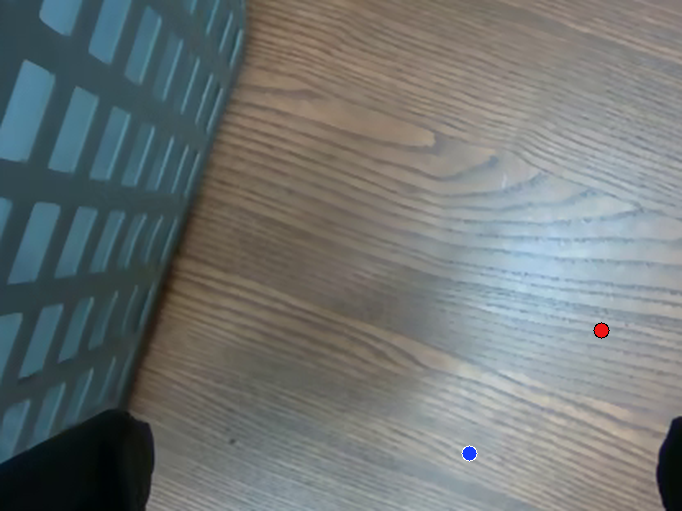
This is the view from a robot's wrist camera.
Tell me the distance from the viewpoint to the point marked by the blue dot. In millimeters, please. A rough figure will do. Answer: Roughly 317 mm.
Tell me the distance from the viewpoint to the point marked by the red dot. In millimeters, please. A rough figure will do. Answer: Roughly 308 mm.
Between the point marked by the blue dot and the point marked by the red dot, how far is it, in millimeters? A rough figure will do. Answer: Roughly 110 mm.
